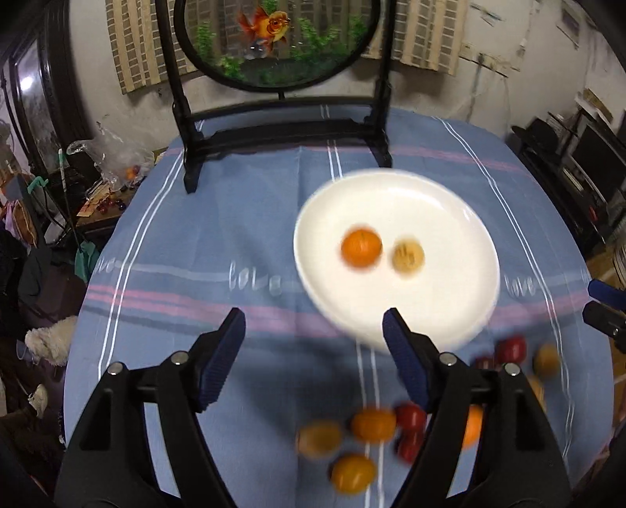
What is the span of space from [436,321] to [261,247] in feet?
0.71

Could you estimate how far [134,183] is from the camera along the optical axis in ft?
2.61

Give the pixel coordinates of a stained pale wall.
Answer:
(513, 80)

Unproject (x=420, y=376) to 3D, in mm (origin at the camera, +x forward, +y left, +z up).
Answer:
(69, -38, -45)

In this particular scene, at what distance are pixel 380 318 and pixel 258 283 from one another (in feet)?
0.44

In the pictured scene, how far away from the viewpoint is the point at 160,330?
0.22 metres

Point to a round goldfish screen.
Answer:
(276, 40)

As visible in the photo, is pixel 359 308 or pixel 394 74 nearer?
pixel 359 308

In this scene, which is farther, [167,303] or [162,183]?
[162,183]

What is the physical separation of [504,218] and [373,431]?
0.38m

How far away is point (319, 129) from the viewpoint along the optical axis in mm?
382

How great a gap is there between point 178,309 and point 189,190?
20.9 cm

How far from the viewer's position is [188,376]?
6.5cm

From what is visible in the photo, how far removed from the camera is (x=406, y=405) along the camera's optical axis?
0.17 meters

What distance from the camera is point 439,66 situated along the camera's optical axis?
632 mm

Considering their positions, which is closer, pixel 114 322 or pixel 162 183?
pixel 114 322

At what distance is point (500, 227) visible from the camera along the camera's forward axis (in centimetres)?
30.1

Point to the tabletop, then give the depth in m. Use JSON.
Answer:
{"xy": [234, 234], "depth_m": 0.296}

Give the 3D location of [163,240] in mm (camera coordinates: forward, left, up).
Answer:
(289, 208, 10)

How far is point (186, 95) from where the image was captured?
2.674 feet
